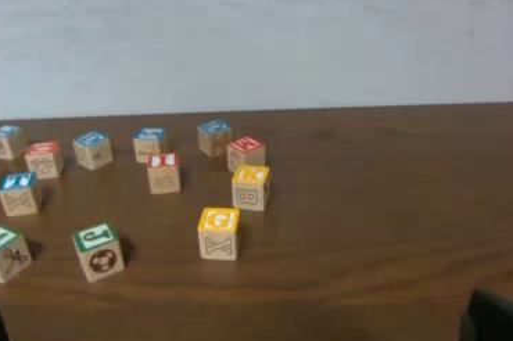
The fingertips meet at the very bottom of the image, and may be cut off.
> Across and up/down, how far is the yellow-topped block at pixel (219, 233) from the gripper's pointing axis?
0.6 centimeters left / 11.5 centimeters down
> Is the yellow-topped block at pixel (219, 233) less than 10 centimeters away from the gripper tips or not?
No
